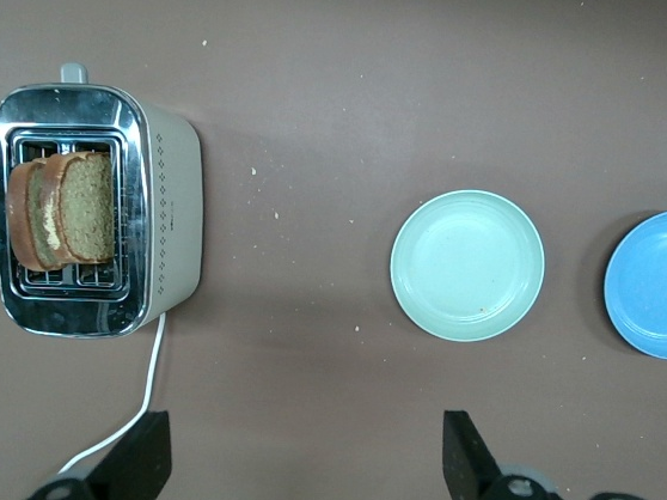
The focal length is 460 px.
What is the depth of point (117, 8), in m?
0.600
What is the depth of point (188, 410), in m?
0.656
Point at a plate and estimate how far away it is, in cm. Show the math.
Location: (467, 251)
Edges: (391, 265), (543, 265)
Size in pixels = 543 − 391 = 152 px
Real size ≈ 19.7 cm
Depth = focal length × real size ÷ size in pixels = 460 × 19.7 ÷ 152 = 59.6 cm
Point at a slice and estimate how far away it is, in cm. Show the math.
Location: (77, 188)
Edges: (75, 152), (78, 262)
Size in pixels = √((78 − 75)² + (262 − 152)²) = 110 px
Real size ≈ 10.2 cm
Depth = focal length × real size ÷ size in pixels = 460 × 10.2 ÷ 110 = 42.7 cm
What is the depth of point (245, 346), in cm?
64.3
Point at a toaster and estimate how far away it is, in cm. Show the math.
Location: (106, 299)
Edges: (98, 85), (98, 336)
Size in pixels = 336 − 85 = 251 px
Real size ≈ 24.4 cm
Depth = focal length × real size ÷ size in pixels = 460 × 24.4 ÷ 251 = 44.7 cm
